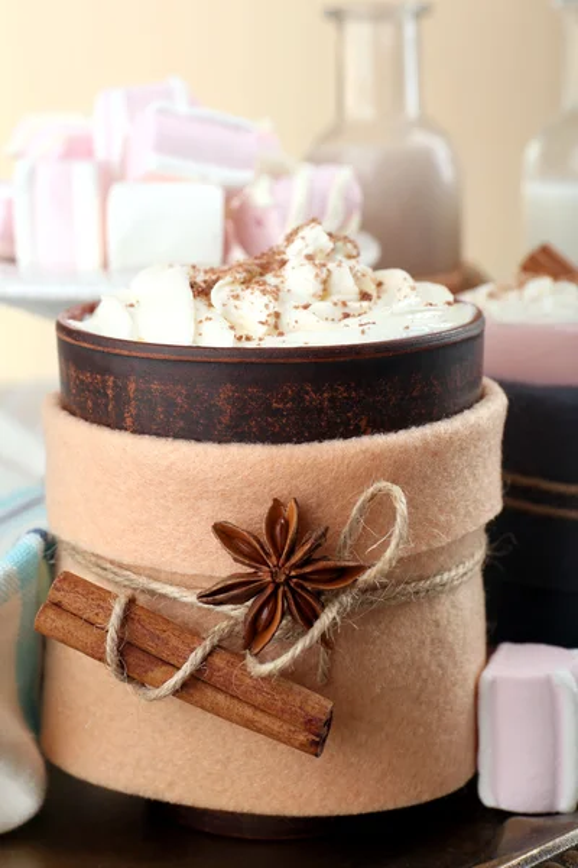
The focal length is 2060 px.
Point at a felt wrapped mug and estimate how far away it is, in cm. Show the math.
Position in the image: (234, 476)
Edges: (260, 350), (308, 832)
Apparent size = √((308 - 260)² + (832 - 350)²) = 484 px
Actual size ≈ 9.2 cm
Distance = focal length × actual size / apparent size = 2060 × 9.2 / 484 = 39.2 cm
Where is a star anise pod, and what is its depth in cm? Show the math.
Position in the image: (278, 575)
Edges: (213, 605), (325, 538)
Apparent size = √((325 - 213)² + (605 - 538)²) = 131 px
Actual size ≈ 2.4 cm
Distance = focal length × actual size / apparent size = 2060 × 2.4 / 131 = 37.7 cm
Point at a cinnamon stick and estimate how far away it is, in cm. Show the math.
Position in the image: (172, 651)
Edges: (48, 599), (325, 732)
Apparent size = √((325 - 48)² + (732 - 599)²) = 307 px
Actual size ≈ 5.7 cm
Distance = focal length × actual size / apparent size = 2060 × 5.7 / 307 = 38.2 cm
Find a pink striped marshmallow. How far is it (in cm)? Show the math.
Position in the image: (194, 146)
Edges: (129, 142), (269, 148)
Apparent size = √((269 - 129)² + (148 - 142)²) = 140 px
Actual size ≈ 3.6 cm
Distance = focal length × actual size / apparent size = 2060 × 3.6 / 140 = 53.0 cm
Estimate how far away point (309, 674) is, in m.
0.39
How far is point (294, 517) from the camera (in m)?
0.37
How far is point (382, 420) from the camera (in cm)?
38.1
